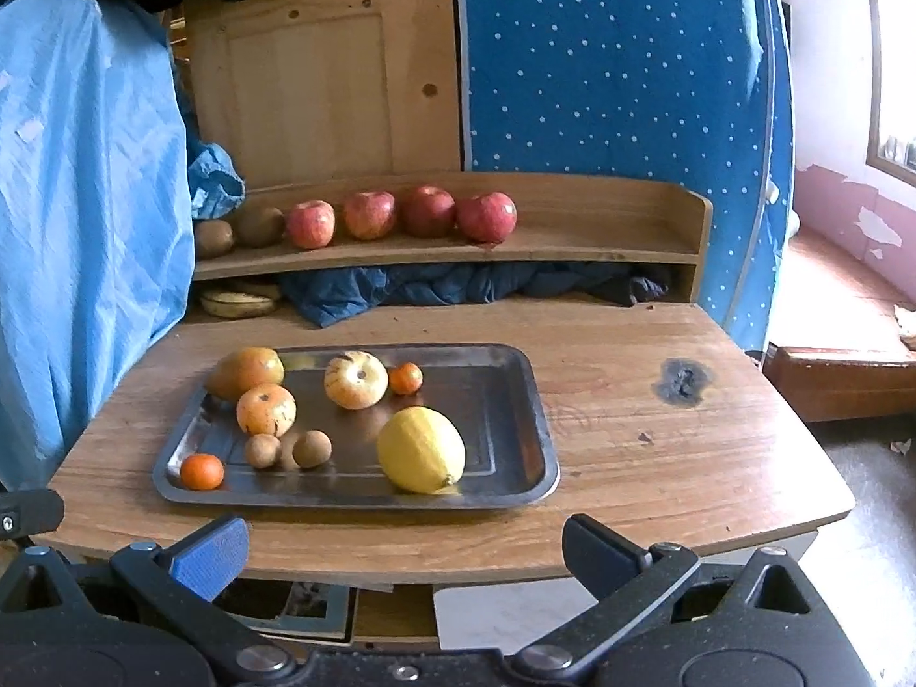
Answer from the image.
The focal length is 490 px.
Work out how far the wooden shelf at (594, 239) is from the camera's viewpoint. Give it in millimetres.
548
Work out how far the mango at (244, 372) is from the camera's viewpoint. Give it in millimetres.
399
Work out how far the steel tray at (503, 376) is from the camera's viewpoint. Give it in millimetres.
443
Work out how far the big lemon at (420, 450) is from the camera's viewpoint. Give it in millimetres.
311
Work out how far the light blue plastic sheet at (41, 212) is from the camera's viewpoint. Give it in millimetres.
345
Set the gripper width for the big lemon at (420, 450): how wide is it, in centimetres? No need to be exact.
6
